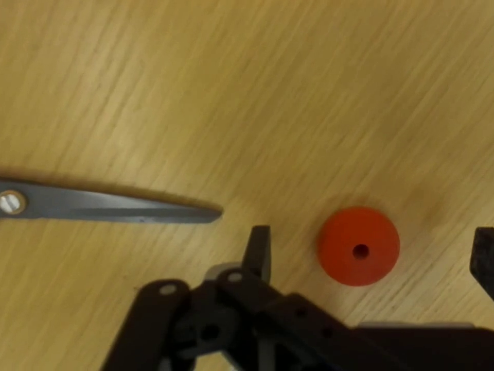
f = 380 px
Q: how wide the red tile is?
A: 3.7 cm
